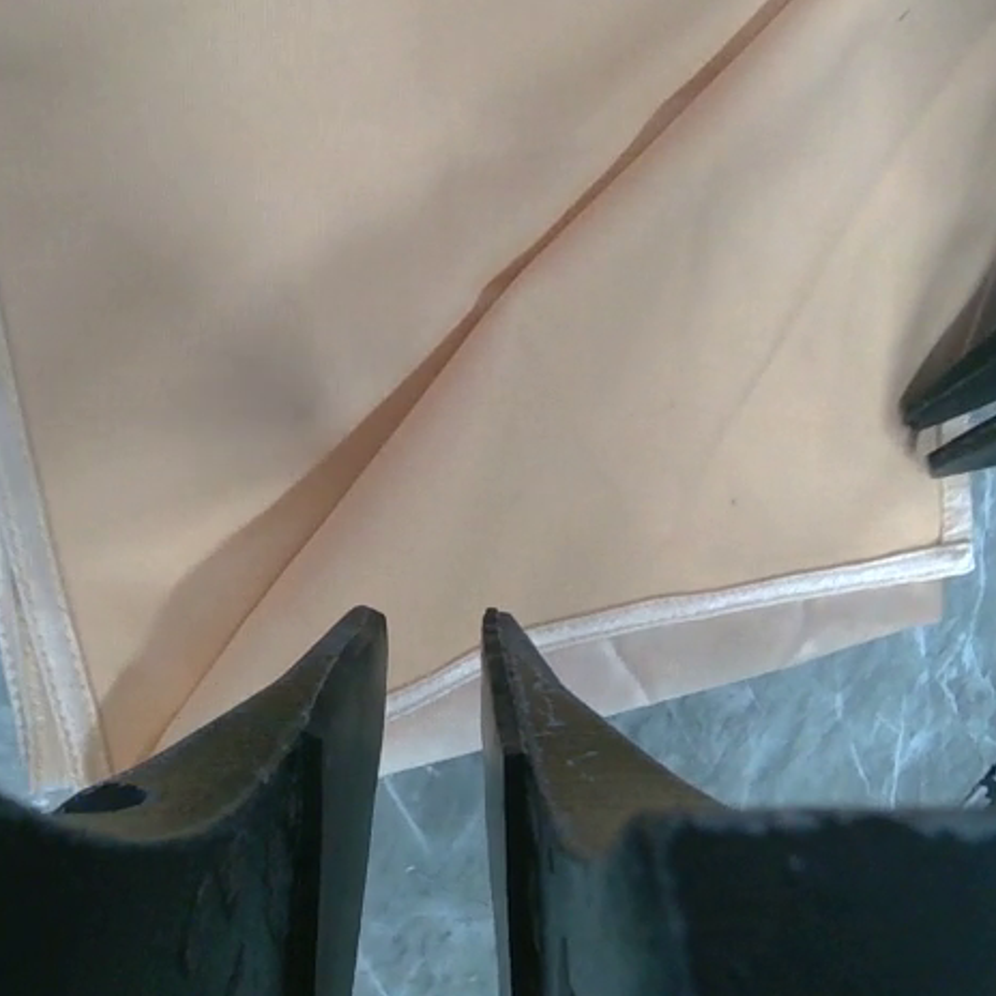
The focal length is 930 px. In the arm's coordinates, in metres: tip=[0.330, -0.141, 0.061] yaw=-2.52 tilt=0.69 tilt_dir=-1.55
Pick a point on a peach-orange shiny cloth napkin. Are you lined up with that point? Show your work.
Peach-orange shiny cloth napkin: at (453, 290)
Where the gripper would land if it went straight down: (333, 525)
Offset right in the picture ≈ 0.027 m
Offset up in the picture ≈ 0.047 m
Picture right, in the arm's axes = (cos(yaw), sin(yaw)) = (cos(-2.52), sin(-2.52)) = (-0.813, -0.582)
Picture up, in the arm's axes = (-sin(yaw), cos(yaw)) = (0.582, -0.813)
Move = offset right * picture right + offset up * picture up = 0.027 * (-0.813, -0.582) + 0.047 * (0.582, -0.813) = (0.005, -0.054) m
Target = tip + move = (0.330, -0.141) + (0.005, -0.054) = (0.335, -0.195) m
Distance to move = sqrt(0.005^2 + (-0.054)^2) = 0.054 m
Lined up (within 0.02 m)? 0.054 >= 0.02, so no
